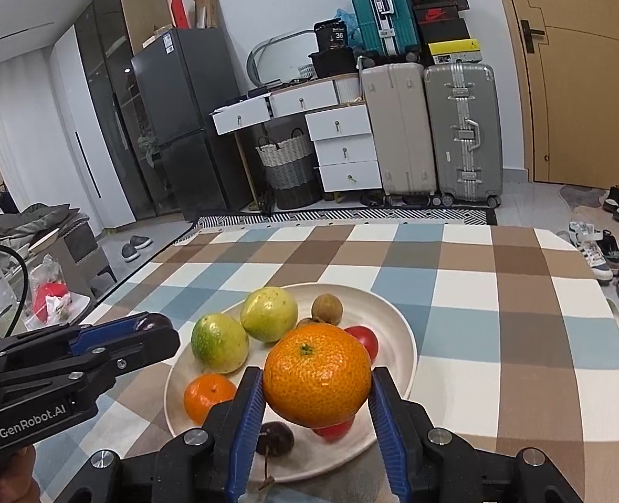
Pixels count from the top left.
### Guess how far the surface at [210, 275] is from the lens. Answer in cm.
About 44 cm

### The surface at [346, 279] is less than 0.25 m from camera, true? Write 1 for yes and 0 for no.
0

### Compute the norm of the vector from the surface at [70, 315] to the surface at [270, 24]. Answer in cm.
About 208 cm

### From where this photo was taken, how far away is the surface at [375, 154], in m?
About 1.61 m

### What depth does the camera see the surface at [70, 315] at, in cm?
About 68 cm

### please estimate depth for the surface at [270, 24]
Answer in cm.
About 180 cm

